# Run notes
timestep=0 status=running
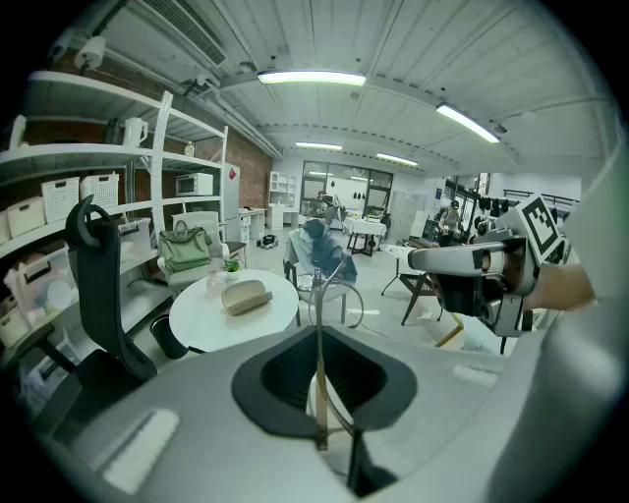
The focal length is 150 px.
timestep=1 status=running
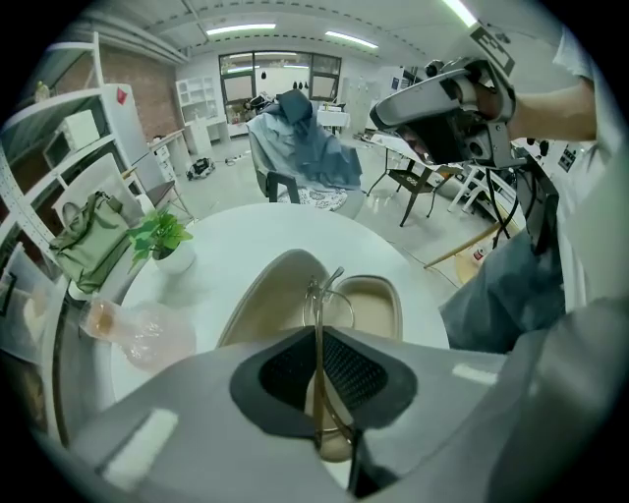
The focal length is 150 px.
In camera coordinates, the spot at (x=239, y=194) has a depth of 5 feet.
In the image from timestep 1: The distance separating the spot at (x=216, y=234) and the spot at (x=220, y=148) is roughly 13 feet.
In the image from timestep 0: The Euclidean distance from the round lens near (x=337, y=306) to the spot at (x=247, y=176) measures 12 feet.
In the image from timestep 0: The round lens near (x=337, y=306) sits 5 feet from the camera.
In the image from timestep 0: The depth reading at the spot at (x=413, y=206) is 15 feet.
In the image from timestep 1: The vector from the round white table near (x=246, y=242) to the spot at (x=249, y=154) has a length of 9 feet.
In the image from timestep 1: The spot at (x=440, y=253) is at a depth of 4 feet.
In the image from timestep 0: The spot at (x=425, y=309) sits 5 feet from the camera.
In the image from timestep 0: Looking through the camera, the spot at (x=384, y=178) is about 15 feet away.
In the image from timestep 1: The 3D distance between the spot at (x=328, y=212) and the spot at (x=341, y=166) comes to 2 feet.
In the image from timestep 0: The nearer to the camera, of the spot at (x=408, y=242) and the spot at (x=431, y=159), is the spot at (x=431, y=159).
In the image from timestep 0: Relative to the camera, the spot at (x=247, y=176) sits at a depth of 11 feet.
